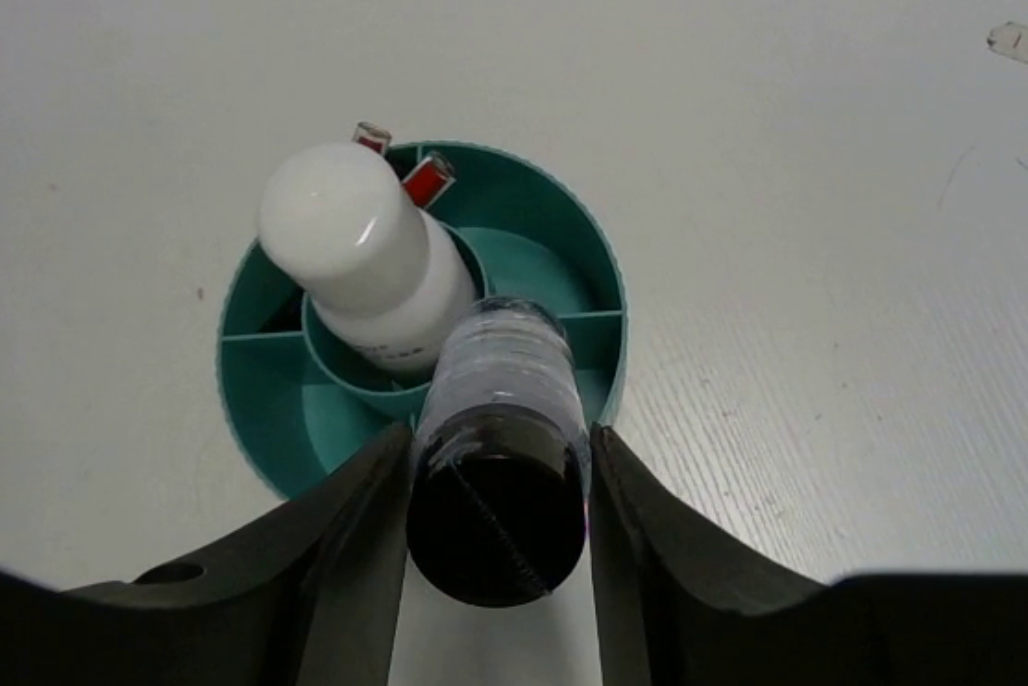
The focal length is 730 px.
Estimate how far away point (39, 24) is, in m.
0.445
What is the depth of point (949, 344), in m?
0.324
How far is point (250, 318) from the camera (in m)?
0.277
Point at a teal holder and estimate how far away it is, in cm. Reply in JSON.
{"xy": [304, 400], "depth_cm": 31.2}
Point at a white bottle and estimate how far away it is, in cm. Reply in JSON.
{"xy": [381, 270], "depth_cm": 17.4}
